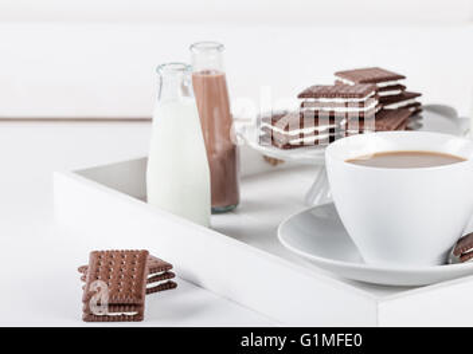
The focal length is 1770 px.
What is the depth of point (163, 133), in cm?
128.3
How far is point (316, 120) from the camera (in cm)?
137.7
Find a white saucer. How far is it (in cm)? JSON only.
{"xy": [347, 260], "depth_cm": 118.8}
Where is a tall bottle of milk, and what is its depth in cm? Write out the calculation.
Pixel: (178, 149)
Edge pixels: (172, 63), (183, 216)
Apparent size = sqrt((183 - 172)**2 + (216 - 63)**2) = 153 px
Real size ~ 11.1 cm
Distance from the camera = focal length * real size / apparent size = 1770 * 11.1 / 153 = 128.4 cm
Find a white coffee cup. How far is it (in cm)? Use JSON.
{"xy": [407, 196], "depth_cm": 112.8}
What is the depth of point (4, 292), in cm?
120.6
